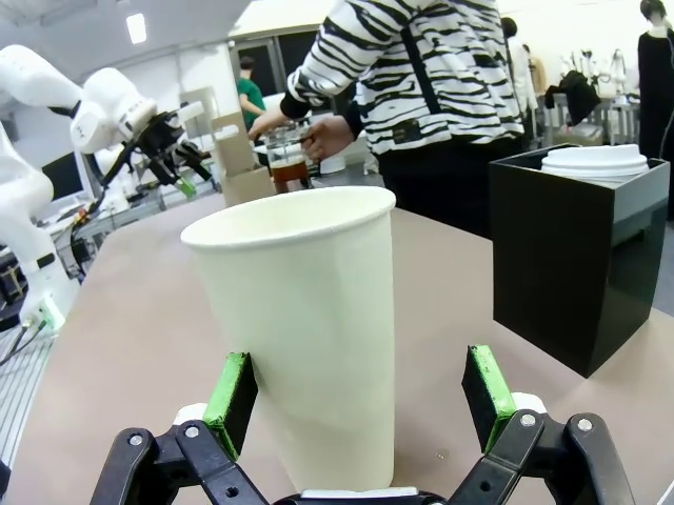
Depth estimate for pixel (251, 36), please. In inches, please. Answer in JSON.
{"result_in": 228.2}
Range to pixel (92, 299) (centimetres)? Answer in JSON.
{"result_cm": 56.3}
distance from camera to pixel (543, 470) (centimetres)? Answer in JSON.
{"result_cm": 8.3}
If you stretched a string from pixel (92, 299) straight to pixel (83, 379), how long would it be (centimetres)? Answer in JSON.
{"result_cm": 26.3}
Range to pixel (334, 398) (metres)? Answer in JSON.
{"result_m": 0.140}
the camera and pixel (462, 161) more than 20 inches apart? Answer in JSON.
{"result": true}
